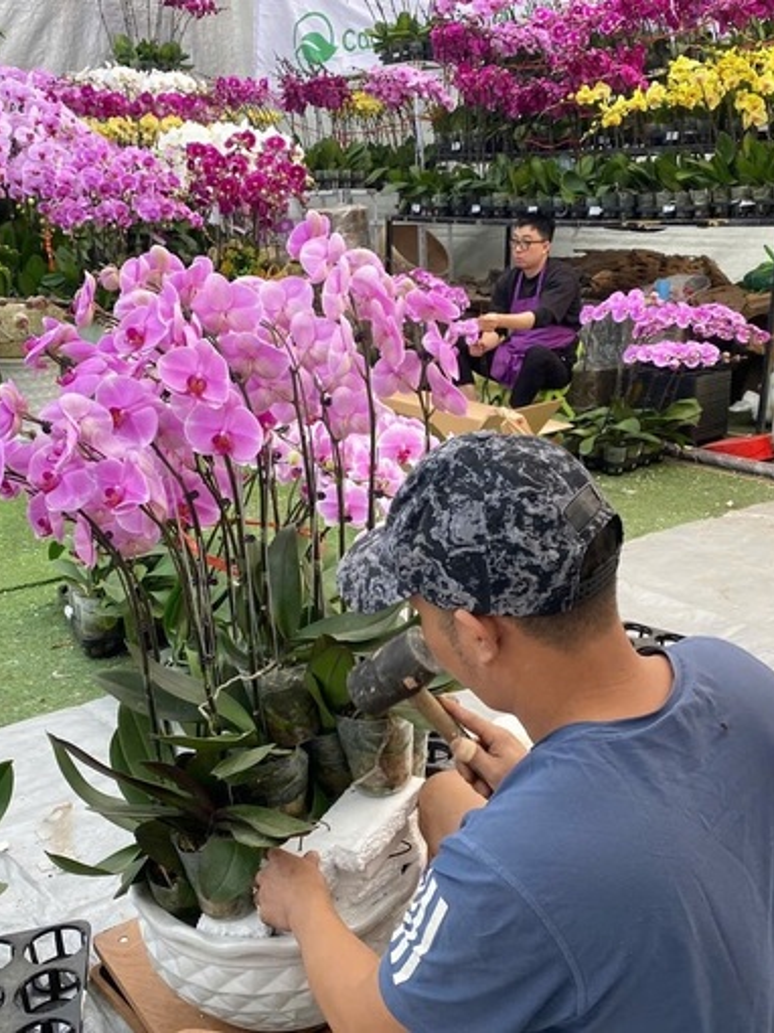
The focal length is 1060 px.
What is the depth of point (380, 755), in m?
1.23
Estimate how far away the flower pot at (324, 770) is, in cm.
124.6
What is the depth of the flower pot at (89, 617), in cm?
259.8
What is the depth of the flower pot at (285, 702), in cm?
121.8
